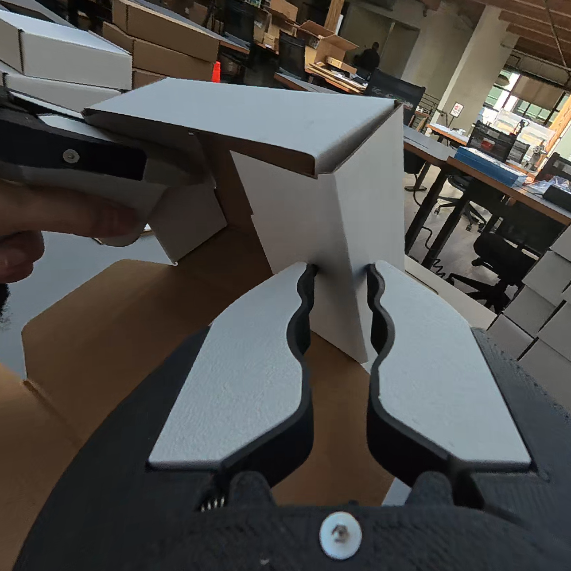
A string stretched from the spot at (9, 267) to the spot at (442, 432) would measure 8.2 in.
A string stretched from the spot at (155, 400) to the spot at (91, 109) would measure 6.7 in.
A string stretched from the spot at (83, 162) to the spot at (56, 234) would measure 11.2 in.
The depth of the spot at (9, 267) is 7.6 in.
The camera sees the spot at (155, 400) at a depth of 3.1 in.
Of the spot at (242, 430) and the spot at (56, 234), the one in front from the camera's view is the spot at (242, 430).
